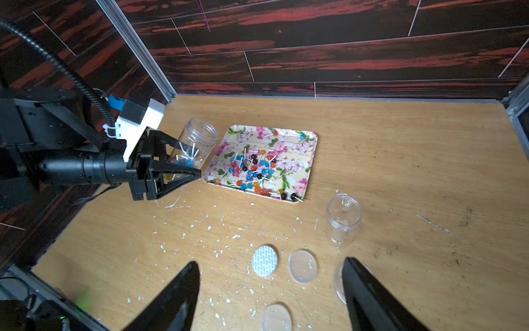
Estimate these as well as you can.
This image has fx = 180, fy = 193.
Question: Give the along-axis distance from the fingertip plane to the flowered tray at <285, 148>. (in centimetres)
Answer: 43.1 cm

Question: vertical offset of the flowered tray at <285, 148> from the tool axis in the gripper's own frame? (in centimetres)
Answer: down: 11.2 cm

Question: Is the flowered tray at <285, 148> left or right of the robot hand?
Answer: right

